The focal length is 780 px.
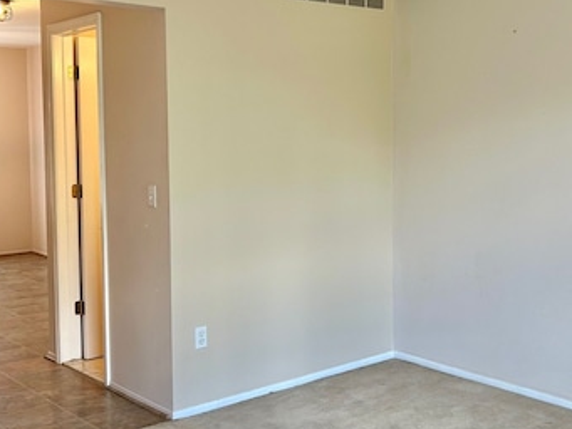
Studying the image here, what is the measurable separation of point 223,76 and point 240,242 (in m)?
0.87

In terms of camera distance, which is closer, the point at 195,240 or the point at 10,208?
the point at 195,240

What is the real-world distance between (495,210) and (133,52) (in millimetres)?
2093

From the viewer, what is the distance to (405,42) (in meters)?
4.64

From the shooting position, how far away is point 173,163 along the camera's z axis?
390cm

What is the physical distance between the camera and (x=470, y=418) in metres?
3.84

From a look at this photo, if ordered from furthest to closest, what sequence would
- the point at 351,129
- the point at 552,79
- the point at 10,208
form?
1. the point at 10,208
2. the point at 351,129
3. the point at 552,79

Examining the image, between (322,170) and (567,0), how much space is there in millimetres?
1617

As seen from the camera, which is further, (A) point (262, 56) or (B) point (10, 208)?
(B) point (10, 208)

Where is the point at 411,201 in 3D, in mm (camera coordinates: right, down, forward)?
(767, -77, 4712)

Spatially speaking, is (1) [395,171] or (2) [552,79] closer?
(2) [552,79]

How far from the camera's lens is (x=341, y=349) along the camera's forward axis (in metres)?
4.68

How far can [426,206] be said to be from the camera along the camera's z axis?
15.1 ft

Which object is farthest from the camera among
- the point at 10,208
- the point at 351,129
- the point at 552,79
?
the point at 10,208

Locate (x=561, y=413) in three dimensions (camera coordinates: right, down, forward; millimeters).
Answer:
(1381, 998, 3857)

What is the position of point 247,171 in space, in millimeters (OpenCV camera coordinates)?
(-200, -228, 4171)

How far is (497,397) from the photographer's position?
13.5 feet

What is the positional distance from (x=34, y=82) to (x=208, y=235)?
238 inches

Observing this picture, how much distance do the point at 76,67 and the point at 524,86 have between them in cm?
270

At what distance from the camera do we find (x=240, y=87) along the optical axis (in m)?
4.10

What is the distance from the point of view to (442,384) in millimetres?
4365

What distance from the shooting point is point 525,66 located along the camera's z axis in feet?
13.0

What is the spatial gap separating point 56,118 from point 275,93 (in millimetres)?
1527
